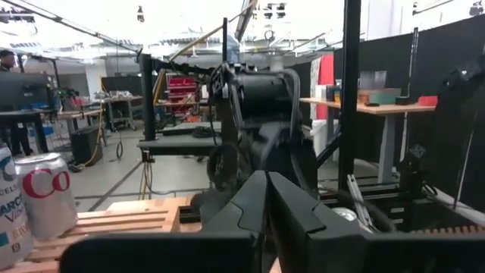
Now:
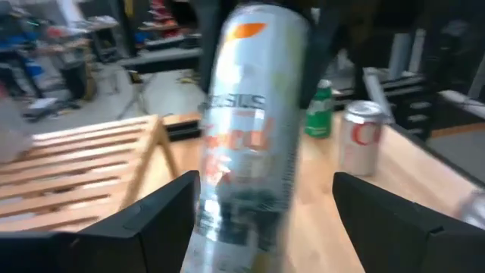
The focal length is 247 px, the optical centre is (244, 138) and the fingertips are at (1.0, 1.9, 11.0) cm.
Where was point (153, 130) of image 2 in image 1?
[173, 220]
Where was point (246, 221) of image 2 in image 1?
out of view
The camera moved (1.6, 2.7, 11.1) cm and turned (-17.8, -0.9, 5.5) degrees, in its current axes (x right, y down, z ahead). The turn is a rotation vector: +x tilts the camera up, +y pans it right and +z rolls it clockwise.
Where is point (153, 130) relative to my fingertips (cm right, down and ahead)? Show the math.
In image 1: (173, 220)
Lens distortion: small
Corrected for the turn = (173, 220) rotated by (17.8, 0.9, -5.5) degrees = (185, 146)
Disparity in x = 185 - 153 = 32 px
Pixels from centre = 185 - 244 = -59 px
Depth = (focal length × move right - pixels from centre × move ahead) / disparity = (247 × 1.6 - (-59) × 11.1) / 32 = (395.2 - (-654.9)) / 32 = 1050.1 / 32 = 32.8 cm
Right of the camera = (x - centre x) × depth / focal length = (153 - 244) × 32.8 / 247 = -12.1 cm
Down from the camera = (y - centre y) × depth / focal length = (130 - 138) × 32.8 / 247 = -1.1 cm
Offset = (right, down, depth) - fingertips = (-12.1, -1.1, 32.8) - (1.0, 1.9, 11.0) = (-13.1, -3.0, 21.8) cm
Between the fingers? no
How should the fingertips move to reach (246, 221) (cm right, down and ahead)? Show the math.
In image 1: out of view, so can't triangulate
Depth by eye ≈ 11.6 cm
Right of the camera = (x - centre x) × depth / focal length = (246 - 244) × 11.6 / 247 = 0.1 cm
Down from the camera = (y - centre y) × depth / focal length = (221 - 138) × 11.6 / 247 = 3.9 cm
Offset = (right, down, depth) - fingertips = (0.1, 3.9, 11.6) - (1.0, 1.9, 11.0) = (-0.9, 2.0, 0.6) cm
Between the fingers? no
